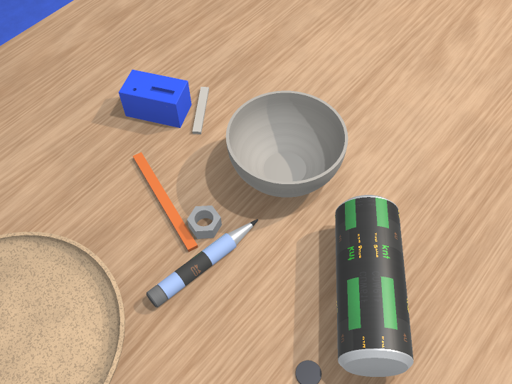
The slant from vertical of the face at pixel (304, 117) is 26°.
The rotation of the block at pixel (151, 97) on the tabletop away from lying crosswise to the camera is 16°.
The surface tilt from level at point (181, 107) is 90°.
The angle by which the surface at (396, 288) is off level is 33°.
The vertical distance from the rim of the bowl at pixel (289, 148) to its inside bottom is 5.0 cm.
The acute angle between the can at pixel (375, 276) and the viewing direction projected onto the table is 5°.
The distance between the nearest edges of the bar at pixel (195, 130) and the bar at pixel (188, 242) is 5.5 cm.
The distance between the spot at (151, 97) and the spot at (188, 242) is 15.3 cm.
